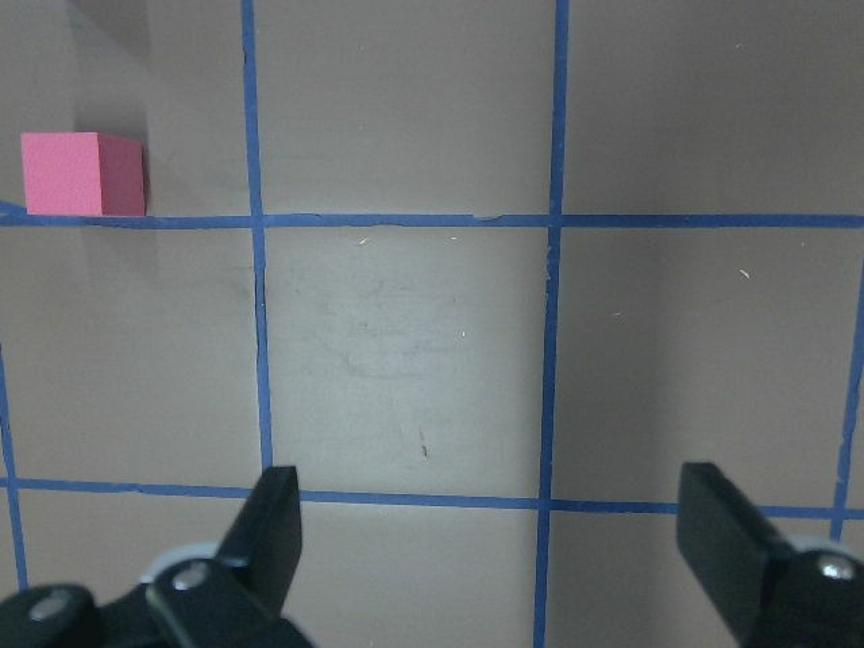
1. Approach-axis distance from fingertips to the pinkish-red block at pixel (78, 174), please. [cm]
31.8
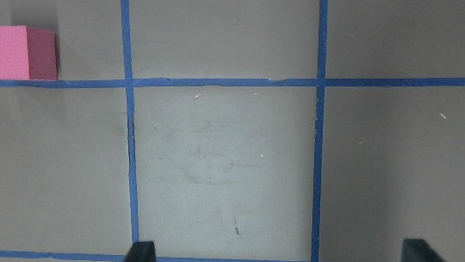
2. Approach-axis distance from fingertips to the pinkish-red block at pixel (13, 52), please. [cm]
32.0
